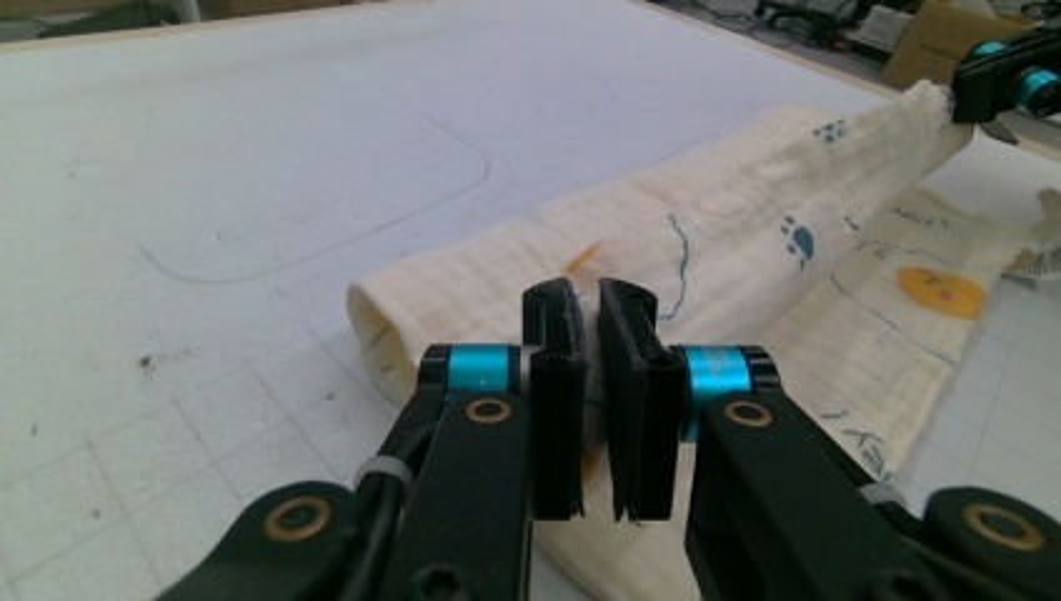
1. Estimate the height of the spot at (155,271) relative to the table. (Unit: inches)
0.0 inches
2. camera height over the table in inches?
5.1 inches
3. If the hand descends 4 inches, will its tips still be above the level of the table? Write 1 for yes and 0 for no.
0
